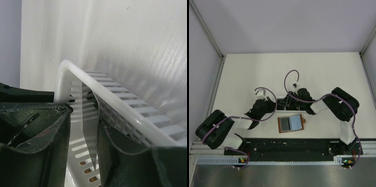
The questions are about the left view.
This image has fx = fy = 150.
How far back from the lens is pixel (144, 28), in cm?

About 11.5 centimeters.

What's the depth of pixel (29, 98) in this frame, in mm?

About 168 millimeters.

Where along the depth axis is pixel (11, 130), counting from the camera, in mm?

About 159 millimeters.

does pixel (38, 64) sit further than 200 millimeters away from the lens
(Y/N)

Y.

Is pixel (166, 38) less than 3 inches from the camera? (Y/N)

N.

